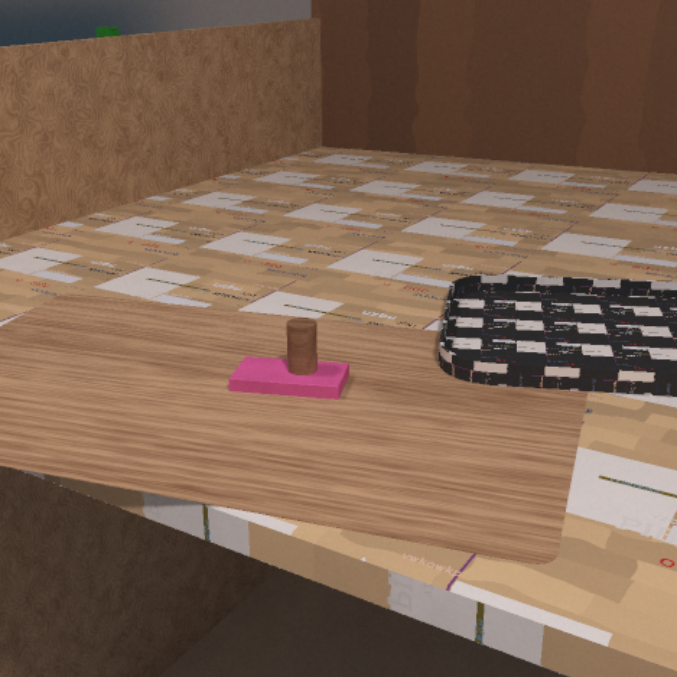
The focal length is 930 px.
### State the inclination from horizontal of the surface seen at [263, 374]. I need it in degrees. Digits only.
2

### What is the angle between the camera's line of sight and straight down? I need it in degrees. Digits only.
69

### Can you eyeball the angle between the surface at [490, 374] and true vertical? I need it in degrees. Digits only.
0

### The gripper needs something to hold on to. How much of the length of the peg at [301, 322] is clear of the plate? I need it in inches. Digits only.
1.6

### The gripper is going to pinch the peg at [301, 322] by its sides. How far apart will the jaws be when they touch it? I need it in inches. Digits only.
0.9

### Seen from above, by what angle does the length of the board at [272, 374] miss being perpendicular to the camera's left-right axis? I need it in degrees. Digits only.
79

